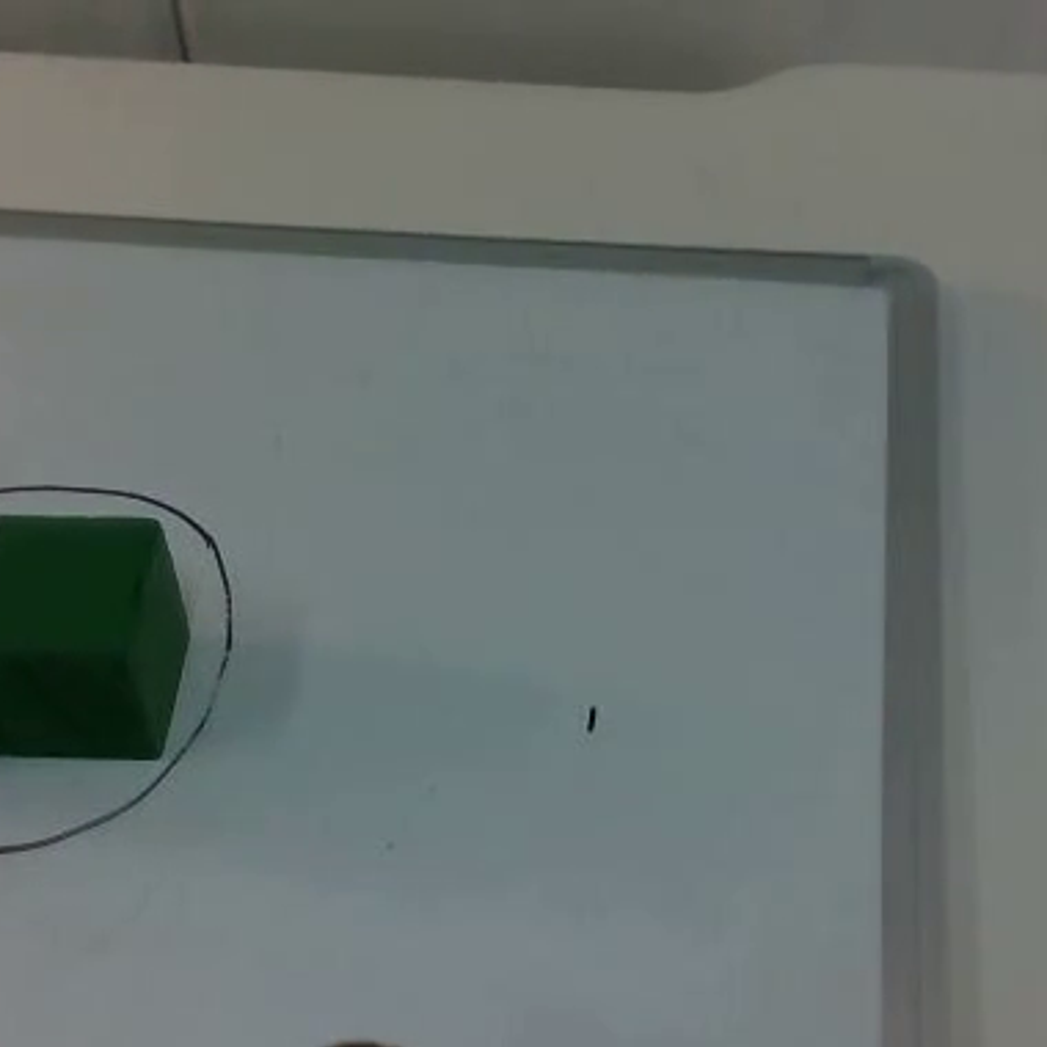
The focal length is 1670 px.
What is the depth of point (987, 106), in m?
0.685
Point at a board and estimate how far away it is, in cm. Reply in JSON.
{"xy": [524, 805], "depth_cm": 46.7}
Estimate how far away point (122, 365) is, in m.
0.603
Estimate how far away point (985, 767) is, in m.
0.472
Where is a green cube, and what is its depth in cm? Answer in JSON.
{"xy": [73, 635], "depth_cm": 44.7}
